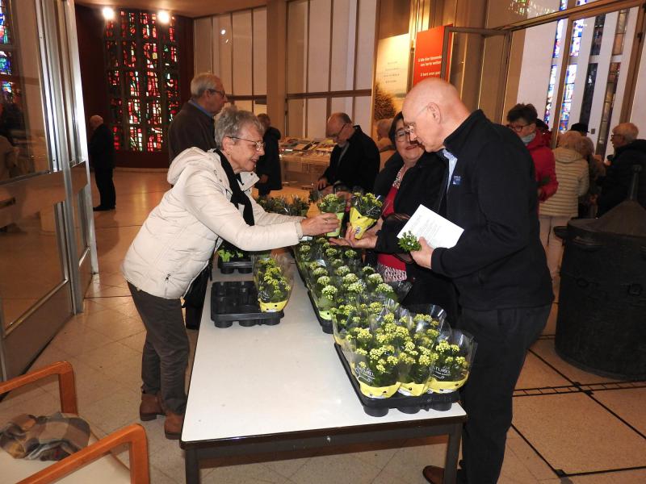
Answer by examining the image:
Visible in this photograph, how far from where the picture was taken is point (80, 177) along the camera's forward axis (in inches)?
171

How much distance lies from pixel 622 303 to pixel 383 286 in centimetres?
195

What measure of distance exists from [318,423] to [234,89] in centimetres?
1453

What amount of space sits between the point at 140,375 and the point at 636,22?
5.69 metres

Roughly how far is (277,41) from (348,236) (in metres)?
11.4

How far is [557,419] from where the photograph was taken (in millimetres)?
2654

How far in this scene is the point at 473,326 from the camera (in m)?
1.68

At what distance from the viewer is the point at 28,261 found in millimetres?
4602

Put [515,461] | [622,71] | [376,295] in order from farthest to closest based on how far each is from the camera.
1. [622,71]
2. [515,461]
3. [376,295]

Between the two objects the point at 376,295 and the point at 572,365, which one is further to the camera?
the point at 572,365

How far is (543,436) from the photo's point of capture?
8.21 ft

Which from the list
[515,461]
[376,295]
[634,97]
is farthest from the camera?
[634,97]

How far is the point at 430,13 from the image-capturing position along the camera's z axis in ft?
26.2

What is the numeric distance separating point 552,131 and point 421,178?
5096 millimetres

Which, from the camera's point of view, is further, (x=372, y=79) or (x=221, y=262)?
(x=372, y=79)

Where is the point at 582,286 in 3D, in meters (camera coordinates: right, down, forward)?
(1.76, 0.30, 3.17)

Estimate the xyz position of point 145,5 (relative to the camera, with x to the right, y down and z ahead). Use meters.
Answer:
(-5.15, -6.89, 13.57)

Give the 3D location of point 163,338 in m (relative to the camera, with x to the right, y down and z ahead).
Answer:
(-0.73, 0.44, 2.15)

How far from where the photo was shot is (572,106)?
1677 centimetres

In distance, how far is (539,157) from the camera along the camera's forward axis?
13.4 ft

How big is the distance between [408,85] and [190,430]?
324 inches

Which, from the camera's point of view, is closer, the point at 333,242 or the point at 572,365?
the point at 333,242

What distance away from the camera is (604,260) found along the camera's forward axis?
3012 mm
